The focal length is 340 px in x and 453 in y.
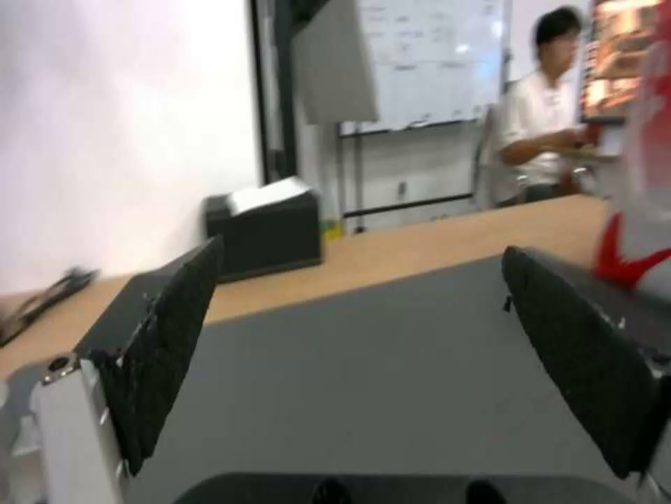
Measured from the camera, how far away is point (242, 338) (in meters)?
0.413

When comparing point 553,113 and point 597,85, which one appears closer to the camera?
point 597,85

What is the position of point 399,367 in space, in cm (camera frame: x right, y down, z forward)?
(6.5, 9.2, 35.4)

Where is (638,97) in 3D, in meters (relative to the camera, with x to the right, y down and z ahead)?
(0.346, -0.131, 0.386)

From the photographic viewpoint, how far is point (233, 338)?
415mm

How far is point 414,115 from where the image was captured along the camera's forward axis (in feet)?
9.350

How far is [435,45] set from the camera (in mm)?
2780

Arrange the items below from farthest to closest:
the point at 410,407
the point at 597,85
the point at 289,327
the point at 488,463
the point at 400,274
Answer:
the point at 597,85, the point at 400,274, the point at 289,327, the point at 410,407, the point at 488,463

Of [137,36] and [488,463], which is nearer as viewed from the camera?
[488,463]

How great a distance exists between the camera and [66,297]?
53.8 cm

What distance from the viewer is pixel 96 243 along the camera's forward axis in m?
0.609

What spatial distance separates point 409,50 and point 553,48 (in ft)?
3.587

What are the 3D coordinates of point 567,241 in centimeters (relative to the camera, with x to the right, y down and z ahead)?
(42.7, -1.2, 62.3)

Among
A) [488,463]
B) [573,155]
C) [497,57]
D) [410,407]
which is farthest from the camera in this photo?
[497,57]

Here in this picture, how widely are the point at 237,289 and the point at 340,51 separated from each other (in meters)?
1.372

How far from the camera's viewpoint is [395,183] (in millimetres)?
3162

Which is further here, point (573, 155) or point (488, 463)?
point (573, 155)

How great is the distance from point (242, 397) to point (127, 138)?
1.513 ft

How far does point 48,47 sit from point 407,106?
8.552 ft

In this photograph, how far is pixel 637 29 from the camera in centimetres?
130.5

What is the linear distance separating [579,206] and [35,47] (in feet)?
3.678

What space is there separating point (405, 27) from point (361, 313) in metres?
2.666

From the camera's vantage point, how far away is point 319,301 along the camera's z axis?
0.484m
